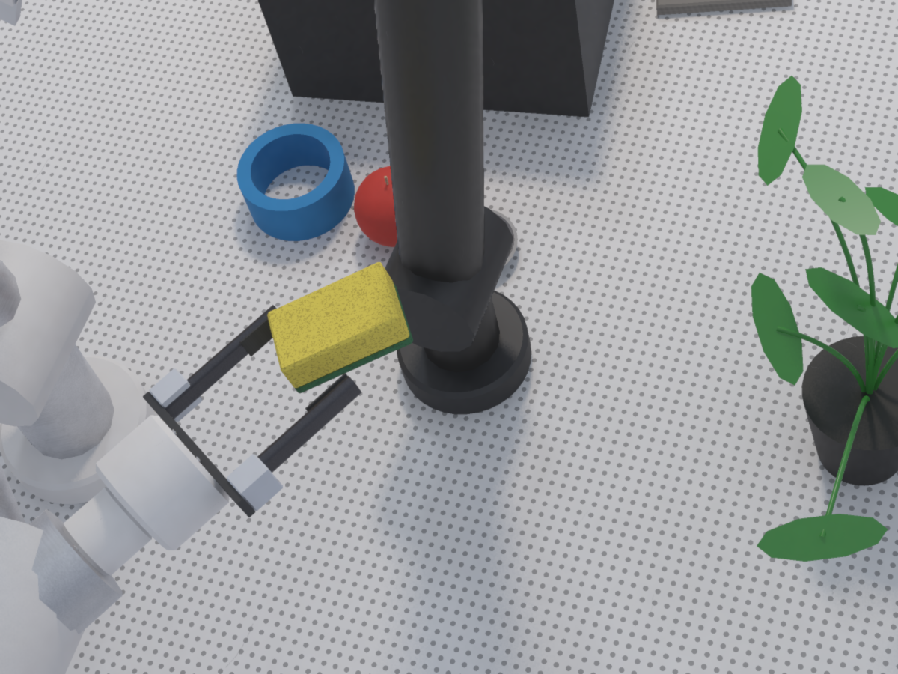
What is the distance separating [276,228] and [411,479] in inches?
11.44

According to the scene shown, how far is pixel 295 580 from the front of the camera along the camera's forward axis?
127.2 centimetres

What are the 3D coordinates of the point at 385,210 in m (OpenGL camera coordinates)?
(-0.057, 0.113, -1.380)

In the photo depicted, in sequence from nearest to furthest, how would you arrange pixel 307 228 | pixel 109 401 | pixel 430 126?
pixel 430 126 < pixel 109 401 < pixel 307 228

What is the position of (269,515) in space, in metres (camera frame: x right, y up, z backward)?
(-0.151, -0.150, -1.307)

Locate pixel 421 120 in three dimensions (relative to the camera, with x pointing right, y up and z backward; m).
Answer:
(-0.018, 0.141, -1.015)

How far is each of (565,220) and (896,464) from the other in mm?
383

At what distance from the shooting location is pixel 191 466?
102.0 cm

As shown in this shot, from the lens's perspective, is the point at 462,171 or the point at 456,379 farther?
the point at 456,379

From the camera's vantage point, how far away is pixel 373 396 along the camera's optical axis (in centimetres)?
135.3

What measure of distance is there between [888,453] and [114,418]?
2.110 ft

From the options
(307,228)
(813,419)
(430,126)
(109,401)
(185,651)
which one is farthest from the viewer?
(307,228)

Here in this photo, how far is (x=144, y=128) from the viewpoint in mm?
1559

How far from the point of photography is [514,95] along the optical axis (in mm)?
1475

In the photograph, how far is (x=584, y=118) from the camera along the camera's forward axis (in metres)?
1.479

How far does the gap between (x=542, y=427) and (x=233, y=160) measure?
43.5cm

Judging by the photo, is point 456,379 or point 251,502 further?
point 456,379

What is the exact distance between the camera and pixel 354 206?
1408 mm

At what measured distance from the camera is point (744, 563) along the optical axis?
1220mm

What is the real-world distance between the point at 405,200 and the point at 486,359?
9.34 inches

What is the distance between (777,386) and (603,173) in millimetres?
275

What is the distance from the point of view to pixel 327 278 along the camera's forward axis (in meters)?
1.427
